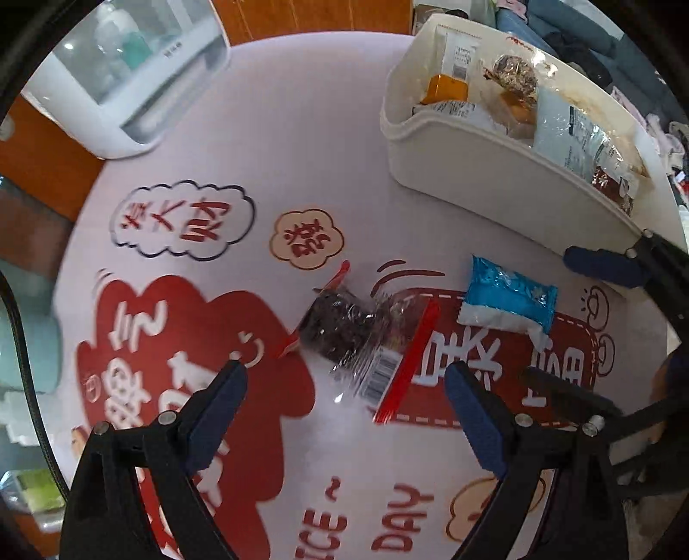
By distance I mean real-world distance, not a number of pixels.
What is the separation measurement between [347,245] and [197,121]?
0.273 meters

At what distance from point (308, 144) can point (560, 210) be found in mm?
212

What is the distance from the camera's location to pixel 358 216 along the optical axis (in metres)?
0.192

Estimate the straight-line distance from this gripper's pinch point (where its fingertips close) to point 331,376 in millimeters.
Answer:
42

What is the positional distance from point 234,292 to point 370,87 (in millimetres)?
262

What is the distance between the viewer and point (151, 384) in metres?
0.176

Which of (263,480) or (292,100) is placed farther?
(292,100)

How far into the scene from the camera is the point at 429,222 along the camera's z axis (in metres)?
0.186

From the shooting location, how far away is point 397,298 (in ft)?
0.573

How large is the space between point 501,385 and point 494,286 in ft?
0.229

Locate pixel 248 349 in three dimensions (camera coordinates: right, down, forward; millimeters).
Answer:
(-66, 41, 176)

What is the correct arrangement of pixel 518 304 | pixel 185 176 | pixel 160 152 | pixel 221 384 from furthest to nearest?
pixel 160 152 → pixel 185 176 → pixel 518 304 → pixel 221 384

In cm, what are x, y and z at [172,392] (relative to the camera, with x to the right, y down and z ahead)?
(-13.9, 8.2, 17.3)

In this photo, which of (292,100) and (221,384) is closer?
(221,384)

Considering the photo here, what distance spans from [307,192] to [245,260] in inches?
2.89

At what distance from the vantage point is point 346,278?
0.597 ft

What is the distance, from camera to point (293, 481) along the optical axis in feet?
0.492

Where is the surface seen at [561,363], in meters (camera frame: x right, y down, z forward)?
(0.172, 0.056, 0.149)

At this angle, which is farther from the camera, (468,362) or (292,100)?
(292,100)

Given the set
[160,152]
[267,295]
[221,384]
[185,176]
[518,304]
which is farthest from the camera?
[160,152]

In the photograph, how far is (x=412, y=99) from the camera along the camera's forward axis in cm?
18.5

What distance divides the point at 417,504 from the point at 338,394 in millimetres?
104

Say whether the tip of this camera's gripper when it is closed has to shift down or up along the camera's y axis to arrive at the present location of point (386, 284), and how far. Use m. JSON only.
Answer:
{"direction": "up", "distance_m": 0.040}

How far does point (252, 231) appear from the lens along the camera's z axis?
19.8 cm

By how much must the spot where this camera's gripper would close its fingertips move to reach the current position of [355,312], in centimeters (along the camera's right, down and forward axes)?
(0.8, -2.3, 2.9)

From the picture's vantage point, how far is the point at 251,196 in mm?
207

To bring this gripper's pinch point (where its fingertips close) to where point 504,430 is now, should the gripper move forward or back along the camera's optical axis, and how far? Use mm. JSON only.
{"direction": "back", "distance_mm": 68}
